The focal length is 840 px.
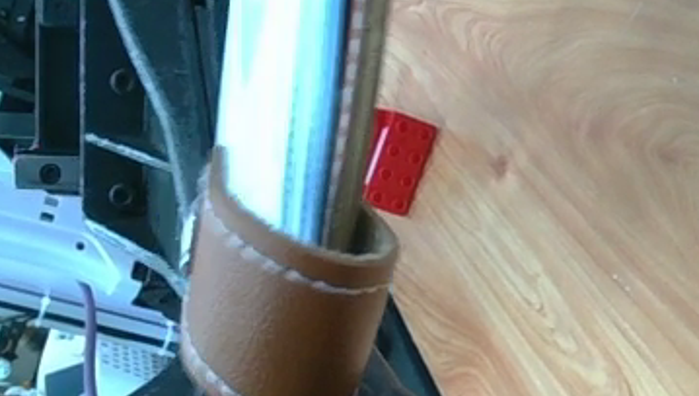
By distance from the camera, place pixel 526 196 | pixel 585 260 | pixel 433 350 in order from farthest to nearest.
pixel 433 350 > pixel 526 196 > pixel 585 260

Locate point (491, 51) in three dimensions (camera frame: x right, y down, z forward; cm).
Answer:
(8.7, -8.9, 52.0)

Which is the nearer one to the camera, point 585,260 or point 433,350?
point 585,260

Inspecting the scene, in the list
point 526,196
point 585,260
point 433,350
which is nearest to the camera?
point 585,260

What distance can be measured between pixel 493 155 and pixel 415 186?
8.6 cm

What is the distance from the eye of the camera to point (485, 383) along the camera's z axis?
16.53 inches

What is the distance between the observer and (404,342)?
0.514 metres

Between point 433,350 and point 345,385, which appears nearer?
point 345,385

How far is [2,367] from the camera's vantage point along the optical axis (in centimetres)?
143.4

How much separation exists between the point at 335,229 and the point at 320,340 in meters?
0.012

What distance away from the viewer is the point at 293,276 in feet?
0.285

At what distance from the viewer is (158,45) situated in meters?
0.187

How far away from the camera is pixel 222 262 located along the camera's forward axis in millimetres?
90

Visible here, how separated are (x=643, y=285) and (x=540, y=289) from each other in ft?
0.226

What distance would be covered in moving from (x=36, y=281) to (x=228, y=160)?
0.845m

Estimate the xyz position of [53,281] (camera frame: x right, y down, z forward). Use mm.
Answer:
(-315, 89, 876)

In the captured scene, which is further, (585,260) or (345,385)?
(585,260)

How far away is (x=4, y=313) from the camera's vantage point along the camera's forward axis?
87.3cm

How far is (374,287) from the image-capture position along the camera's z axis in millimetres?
91

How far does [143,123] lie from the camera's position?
0.710ft

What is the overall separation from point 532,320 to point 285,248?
334 millimetres

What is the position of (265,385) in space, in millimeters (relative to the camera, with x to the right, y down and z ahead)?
(-9, 21, 92)
